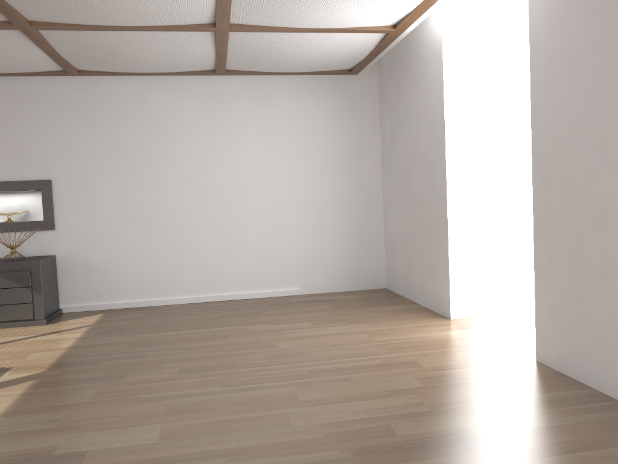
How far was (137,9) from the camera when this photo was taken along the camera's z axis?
348 centimetres

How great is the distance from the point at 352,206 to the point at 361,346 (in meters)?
2.50

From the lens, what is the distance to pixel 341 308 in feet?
16.8

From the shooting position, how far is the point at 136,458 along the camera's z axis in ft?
7.30

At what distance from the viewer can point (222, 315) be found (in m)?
5.05

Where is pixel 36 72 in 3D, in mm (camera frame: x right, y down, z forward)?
(-2597, -1521, 5100)

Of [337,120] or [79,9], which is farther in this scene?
[337,120]

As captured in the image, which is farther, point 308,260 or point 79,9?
point 308,260

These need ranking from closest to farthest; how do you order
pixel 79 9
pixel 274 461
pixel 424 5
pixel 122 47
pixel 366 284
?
pixel 274 461 < pixel 79 9 < pixel 424 5 < pixel 122 47 < pixel 366 284

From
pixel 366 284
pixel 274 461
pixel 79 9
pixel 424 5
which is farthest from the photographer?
pixel 366 284

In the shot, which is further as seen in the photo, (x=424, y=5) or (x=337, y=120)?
(x=337, y=120)

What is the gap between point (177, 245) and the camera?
18.7 feet

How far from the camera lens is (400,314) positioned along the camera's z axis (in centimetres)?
473

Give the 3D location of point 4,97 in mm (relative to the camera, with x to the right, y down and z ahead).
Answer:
(-3034, -1338, 5334)

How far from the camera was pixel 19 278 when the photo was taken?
4.92 m

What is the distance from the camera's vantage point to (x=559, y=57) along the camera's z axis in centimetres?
290

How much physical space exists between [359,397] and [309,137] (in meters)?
3.64

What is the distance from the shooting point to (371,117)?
6001 millimetres

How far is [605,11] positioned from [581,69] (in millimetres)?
290

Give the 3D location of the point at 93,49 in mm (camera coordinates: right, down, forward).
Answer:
(-1754, -1479, 4350)

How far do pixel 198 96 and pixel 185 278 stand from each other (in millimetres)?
1941

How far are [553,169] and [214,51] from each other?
9.85 feet

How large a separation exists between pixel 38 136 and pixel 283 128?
2498mm
